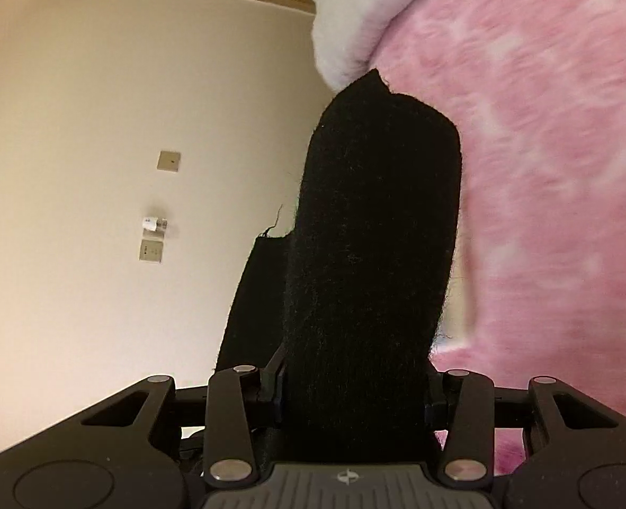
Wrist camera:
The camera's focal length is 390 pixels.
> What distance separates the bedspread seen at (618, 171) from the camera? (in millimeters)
around 303 mm
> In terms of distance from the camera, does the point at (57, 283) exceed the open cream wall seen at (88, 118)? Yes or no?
no
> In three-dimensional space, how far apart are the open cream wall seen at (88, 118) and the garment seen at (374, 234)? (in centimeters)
around 175.7 cm
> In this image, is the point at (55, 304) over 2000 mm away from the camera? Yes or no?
no
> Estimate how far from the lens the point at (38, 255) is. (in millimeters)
around 1244 mm
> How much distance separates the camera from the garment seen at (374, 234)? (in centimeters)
around 9.2 cm
